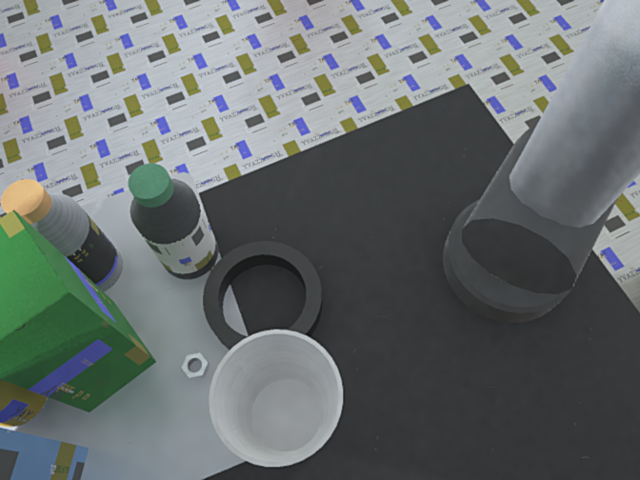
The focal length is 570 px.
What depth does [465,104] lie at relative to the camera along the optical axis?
0.60 meters

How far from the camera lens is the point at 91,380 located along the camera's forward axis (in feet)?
1.41

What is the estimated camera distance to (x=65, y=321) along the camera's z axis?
347 millimetres

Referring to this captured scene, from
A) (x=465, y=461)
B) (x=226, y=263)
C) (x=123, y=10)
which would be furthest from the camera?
(x=123, y=10)

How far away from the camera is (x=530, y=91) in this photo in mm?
1615

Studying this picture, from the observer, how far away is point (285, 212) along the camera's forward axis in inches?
21.61

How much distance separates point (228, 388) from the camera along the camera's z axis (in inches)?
16.11

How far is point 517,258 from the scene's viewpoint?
0.41 metres

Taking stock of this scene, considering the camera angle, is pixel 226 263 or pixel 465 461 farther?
pixel 226 263

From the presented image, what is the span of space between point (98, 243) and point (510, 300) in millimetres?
346

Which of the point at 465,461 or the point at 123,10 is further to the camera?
the point at 123,10

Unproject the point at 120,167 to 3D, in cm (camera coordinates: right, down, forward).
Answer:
(-54.1, -19.7, 154.0)

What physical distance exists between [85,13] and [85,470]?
1.70 m

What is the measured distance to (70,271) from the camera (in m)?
0.39

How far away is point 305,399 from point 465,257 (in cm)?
18.1

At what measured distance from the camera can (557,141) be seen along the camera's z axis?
0.32m

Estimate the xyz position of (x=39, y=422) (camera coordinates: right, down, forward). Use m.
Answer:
(-0.232, 0.151, 0.470)

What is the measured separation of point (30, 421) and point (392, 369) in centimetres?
30.5

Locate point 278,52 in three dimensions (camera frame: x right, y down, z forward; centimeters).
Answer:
(-12.4, -56.0, 169.9)

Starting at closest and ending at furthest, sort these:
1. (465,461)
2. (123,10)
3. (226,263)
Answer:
1. (465,461)
2. (226,263)
3. (123,10)

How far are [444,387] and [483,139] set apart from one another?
257 mm

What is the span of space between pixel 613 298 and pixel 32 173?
4.865 ft
